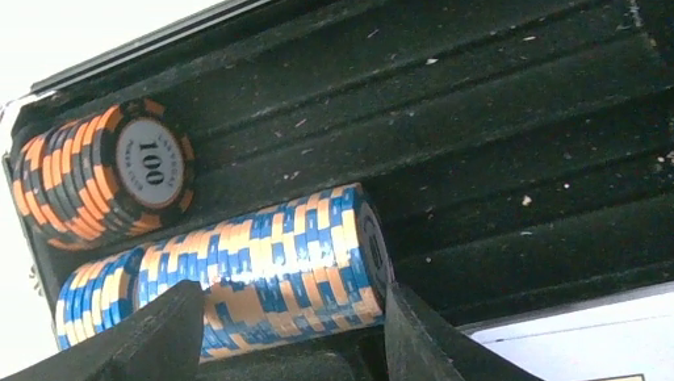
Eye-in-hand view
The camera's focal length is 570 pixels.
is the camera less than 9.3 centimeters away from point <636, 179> no
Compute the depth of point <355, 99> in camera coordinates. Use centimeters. The camera is 17.8 centimeters from point <355, 99>.
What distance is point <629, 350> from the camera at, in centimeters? Approximately 14.5 centimeters.
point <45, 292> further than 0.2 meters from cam no
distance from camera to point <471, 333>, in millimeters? Its depth is about 157 millimeters.
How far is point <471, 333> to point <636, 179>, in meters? Roughly 0.062 meters.
